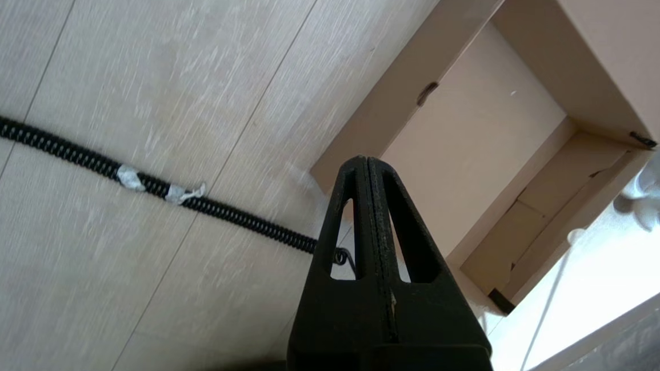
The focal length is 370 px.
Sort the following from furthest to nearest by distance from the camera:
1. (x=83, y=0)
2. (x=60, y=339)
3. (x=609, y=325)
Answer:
(x=609, y=325) → (x=60, y=339) → (x=83, y=0)

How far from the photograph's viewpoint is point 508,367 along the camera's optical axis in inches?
26.84

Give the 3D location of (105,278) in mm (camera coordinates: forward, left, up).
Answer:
(491, 298, -123)

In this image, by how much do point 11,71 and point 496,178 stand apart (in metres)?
0.58

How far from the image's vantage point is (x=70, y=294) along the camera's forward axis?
48.7 centimetres

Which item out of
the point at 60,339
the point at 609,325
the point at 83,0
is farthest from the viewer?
the point at 609,325

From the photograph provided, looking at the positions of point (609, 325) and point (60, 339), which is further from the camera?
point (609, 325)

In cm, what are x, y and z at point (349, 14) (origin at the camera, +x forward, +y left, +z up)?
(44.8, -2.3, 20.8)

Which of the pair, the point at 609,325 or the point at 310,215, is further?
the point at 609,325

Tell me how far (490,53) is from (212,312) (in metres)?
0.53

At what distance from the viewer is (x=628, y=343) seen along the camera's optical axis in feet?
2.44

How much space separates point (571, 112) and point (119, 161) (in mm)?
577

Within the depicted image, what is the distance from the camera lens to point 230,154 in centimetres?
46.9

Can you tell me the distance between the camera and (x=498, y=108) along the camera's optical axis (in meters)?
0.48

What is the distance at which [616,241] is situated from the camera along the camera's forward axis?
0.63 m

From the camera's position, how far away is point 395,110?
1.342 ft

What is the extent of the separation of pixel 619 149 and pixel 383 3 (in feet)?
1.13

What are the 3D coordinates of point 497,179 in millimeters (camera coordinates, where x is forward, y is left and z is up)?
(503, -228, 8)

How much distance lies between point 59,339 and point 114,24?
0.42 metres

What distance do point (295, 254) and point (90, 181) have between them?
278 mm

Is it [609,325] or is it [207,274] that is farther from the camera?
[609,325]

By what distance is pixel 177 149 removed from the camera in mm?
450

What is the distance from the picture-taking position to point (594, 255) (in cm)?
62.5
